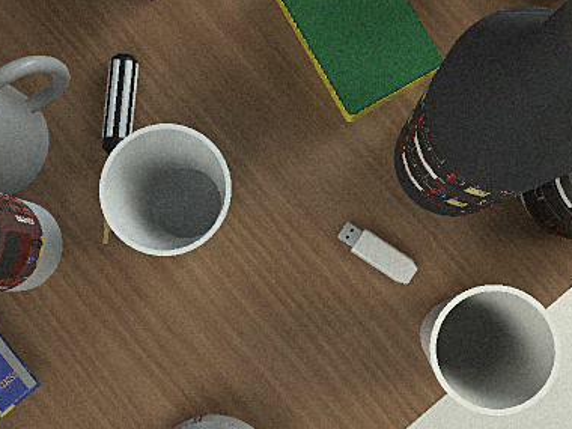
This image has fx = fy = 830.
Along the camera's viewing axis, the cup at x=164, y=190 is 21 in out.
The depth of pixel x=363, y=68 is 20 in.
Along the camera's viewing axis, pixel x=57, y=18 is 22 in out.
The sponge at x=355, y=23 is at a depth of 21 in.
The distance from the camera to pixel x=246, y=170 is 21 in.
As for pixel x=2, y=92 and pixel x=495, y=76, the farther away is pixel x=2, y=92.
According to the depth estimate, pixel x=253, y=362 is 21 in from the camera.
